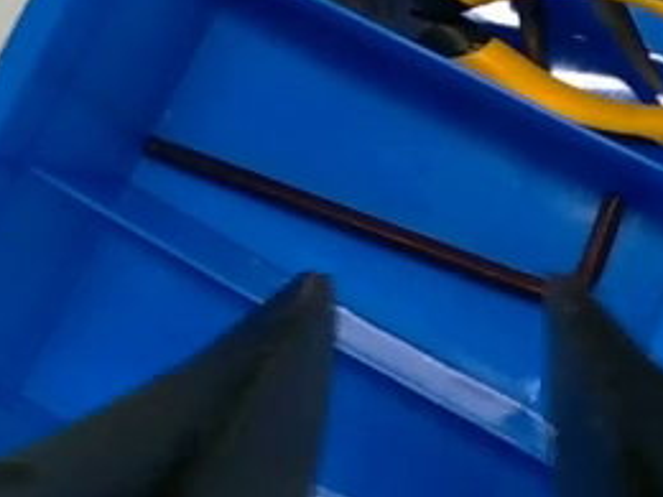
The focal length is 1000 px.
(1) Is the spot at pixel (638, 452) or the spot at pixel (11, 373) the nearer one?
(A) the spot at pixel (638, 452)
(B) the spot at pixel (11, 373)
Solution: A
(2) What's the range from the camera to the spot at pixel (439, 421)?
(A) 0.323 meters
(B) 0.220 meters
(C) 0.474 meters
Solution: A
(3) Which object has the greater depth, the spot at pixel (184, 452) or the spot at pixel (121, 276)?
(A) the spot at pixel (184, 452)
(B) the spot at pixel (121, 276)
Solution: B
(4) Report the depth value at the spot at pixel (276, 383).
(A) 0.109 meters
(B) 0.063 meters
(C) 0.189 meters
(D) 0.037 meters
Solution: A
(5) Work out how far the spot at pixel (416, 266) is from the camera's viewpoint.
(A) 0.328 meters
(B) 0.079 meters
(C) 0.161 meters
(D) 0.039 meters
Solution: A
(6) How long would a straight line from the spot at pixel (184, 452) to the spot at pixel (11, 373) be?
(A) 0.281 meters
(B) 0.155 meters
Solution: A
